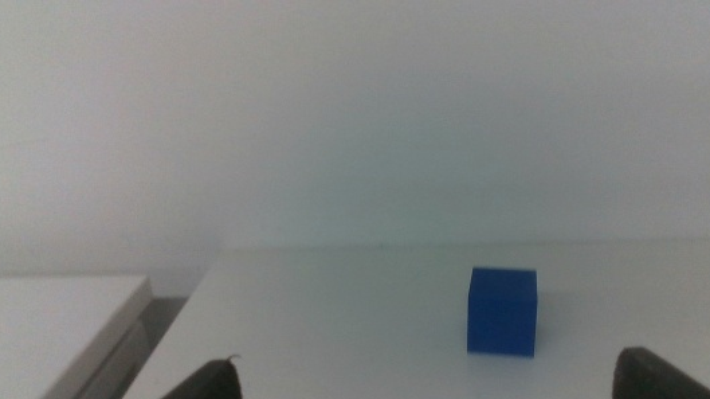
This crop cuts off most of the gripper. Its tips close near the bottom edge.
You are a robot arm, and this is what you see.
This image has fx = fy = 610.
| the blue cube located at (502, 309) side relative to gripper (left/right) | right |
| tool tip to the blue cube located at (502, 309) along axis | 29.7cm |
